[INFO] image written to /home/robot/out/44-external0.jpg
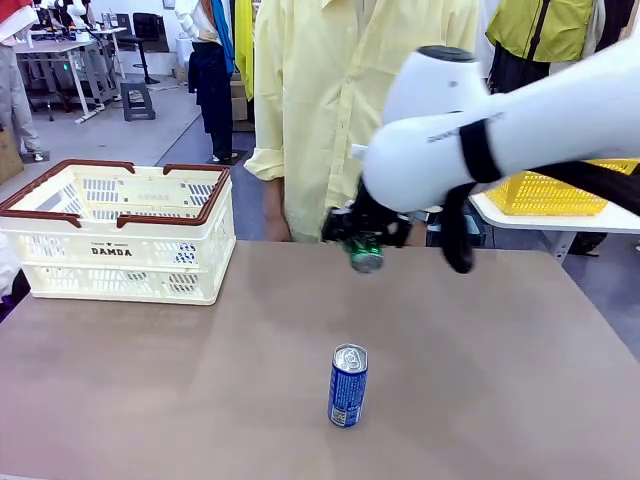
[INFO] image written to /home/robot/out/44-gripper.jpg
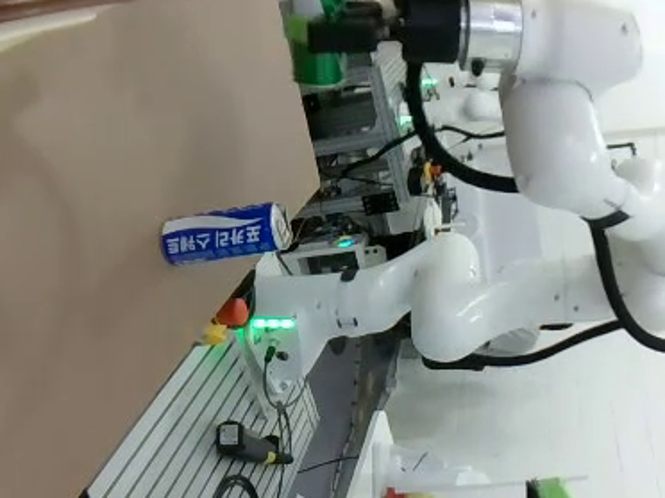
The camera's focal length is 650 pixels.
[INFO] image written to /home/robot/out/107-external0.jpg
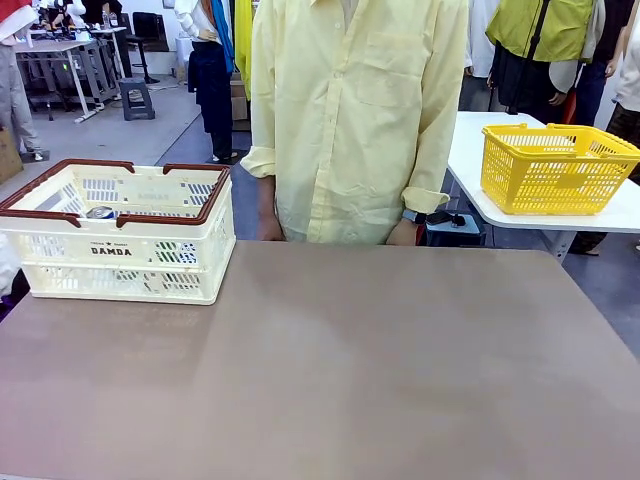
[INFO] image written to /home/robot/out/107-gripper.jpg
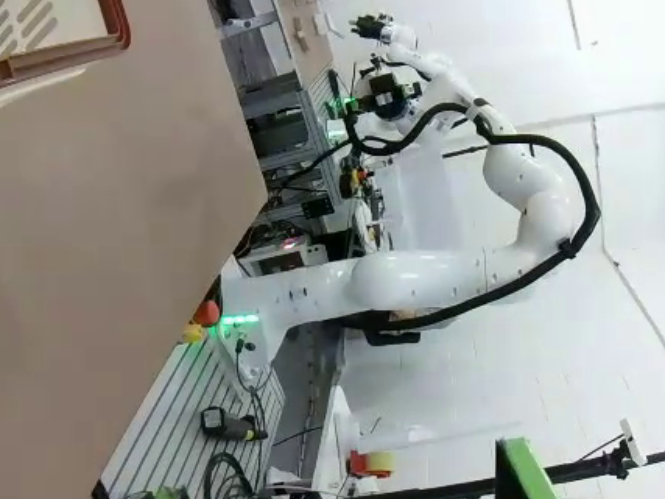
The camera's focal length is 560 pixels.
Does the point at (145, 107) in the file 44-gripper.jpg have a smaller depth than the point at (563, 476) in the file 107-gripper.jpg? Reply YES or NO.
YES.
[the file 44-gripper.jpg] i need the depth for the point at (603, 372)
3216 millimeters.
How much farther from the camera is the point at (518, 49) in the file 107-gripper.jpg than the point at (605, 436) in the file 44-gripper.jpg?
717 millimeters.
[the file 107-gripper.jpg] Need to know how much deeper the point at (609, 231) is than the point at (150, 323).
3152 millimeters.
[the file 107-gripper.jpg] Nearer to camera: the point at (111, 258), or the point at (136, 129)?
The point at (111, 258).
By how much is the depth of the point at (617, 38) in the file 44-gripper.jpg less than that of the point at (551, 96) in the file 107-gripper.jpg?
3049 millimeters.
